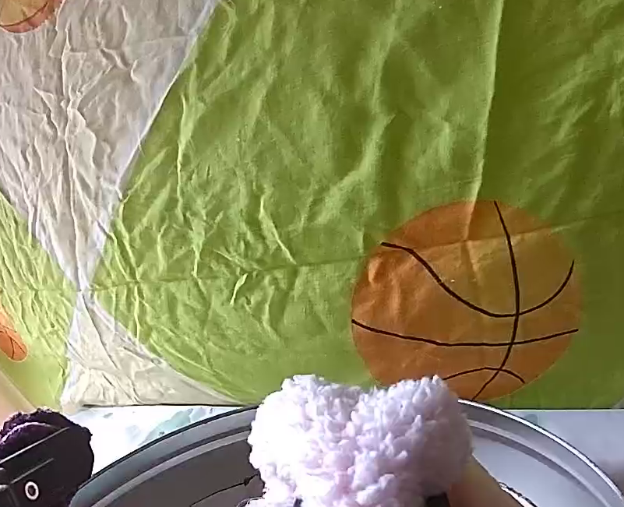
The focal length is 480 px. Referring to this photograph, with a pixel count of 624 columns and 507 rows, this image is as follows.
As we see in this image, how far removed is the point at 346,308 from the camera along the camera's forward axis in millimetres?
304

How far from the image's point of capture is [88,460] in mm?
132

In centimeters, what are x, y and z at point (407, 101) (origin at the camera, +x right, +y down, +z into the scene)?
(5.0, -8.6, 25.5)

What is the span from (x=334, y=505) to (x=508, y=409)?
0.259 metres

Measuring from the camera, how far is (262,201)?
30.4 centimetres

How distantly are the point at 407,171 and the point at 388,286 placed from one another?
72mm

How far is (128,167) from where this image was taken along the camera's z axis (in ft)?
1.114

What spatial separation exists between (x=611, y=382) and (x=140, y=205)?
35.9 cm

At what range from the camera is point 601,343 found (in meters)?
0.262

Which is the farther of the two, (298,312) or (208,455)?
(298,312)

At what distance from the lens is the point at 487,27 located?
227 millimetres

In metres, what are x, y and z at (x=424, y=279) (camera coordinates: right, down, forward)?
(0.066, 0.014, 0.278)

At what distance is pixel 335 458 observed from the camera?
0.323 ft

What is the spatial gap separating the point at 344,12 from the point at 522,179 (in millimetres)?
138

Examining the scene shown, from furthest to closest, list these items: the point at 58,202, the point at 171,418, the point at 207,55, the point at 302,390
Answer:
the point at 171,418, the point at 58,202, the point at 207,55, the point at 302,390

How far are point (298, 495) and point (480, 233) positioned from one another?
7.77 inches

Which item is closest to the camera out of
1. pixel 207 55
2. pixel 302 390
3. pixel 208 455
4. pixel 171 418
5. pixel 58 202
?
pixel 302 390

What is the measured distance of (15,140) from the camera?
0.388m

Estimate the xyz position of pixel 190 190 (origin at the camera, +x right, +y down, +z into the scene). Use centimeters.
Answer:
(-8.4, -4.6, 32.4)

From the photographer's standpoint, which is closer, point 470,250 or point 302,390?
point 302,390

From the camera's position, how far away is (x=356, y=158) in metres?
0.273

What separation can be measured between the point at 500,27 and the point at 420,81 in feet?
0.178

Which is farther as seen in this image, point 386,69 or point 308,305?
point 308,305
